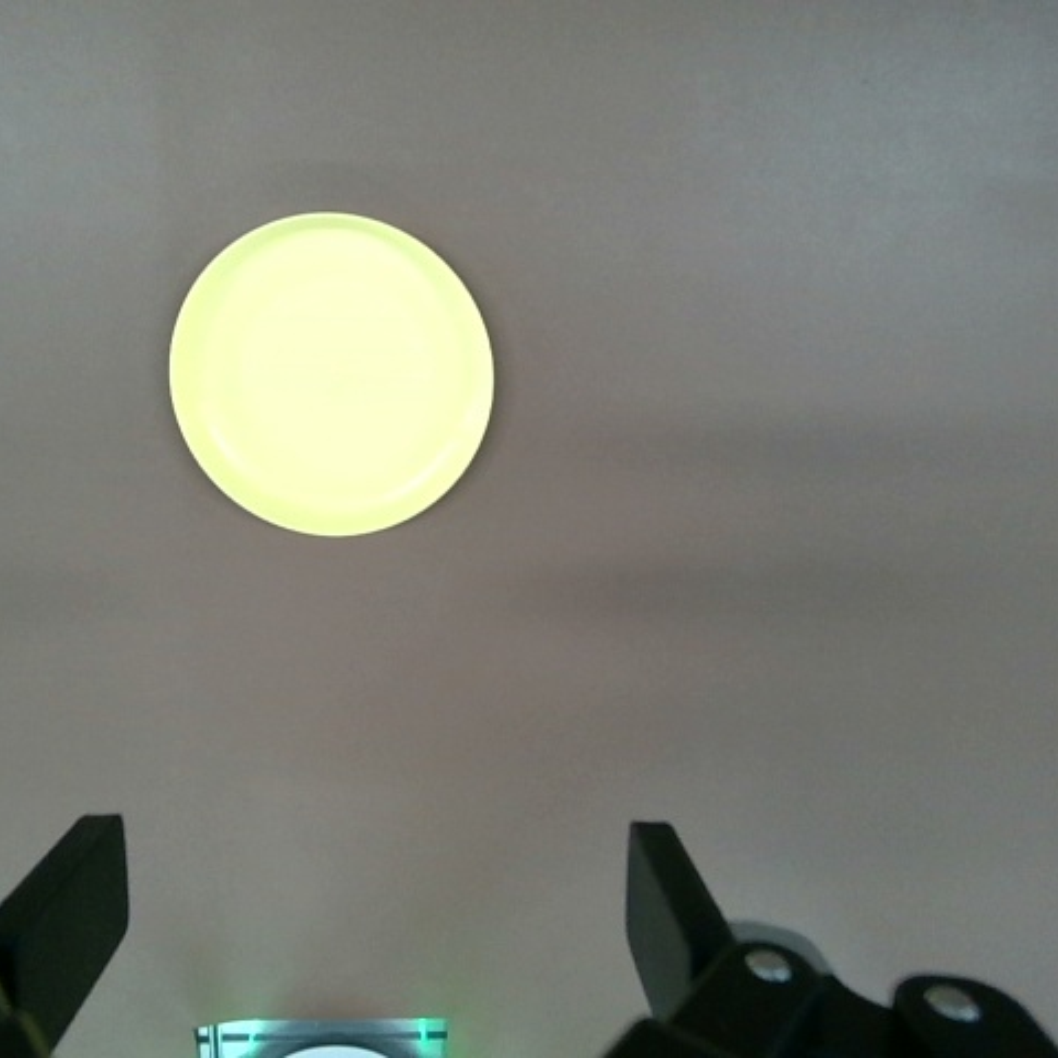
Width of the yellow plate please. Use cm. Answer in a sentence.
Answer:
The width across the yellow plate works out to 18.6 cm.
